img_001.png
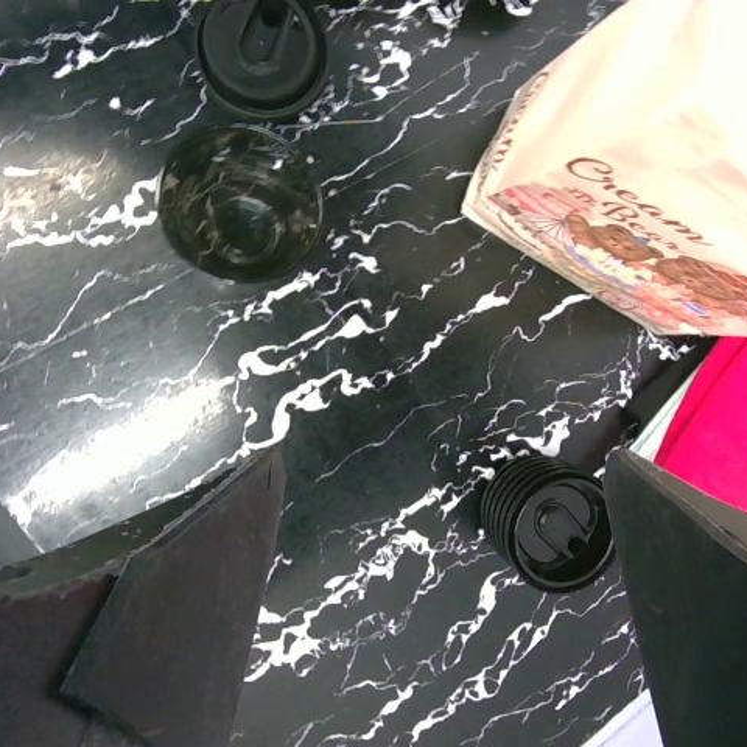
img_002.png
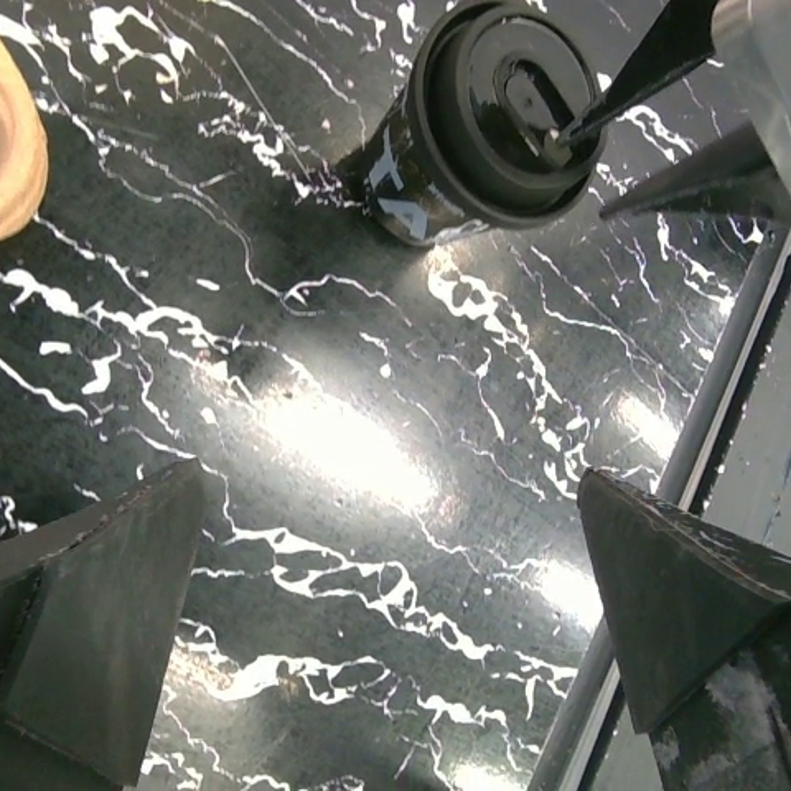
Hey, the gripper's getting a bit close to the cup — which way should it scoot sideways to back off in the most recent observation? Left.
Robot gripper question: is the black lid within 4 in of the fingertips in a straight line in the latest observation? Nope.
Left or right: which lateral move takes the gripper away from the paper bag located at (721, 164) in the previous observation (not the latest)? Left.
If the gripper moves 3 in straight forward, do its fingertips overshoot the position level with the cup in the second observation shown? Nope.
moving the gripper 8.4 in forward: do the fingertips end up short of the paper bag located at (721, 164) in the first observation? Nope.
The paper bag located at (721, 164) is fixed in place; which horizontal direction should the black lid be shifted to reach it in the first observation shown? Right.
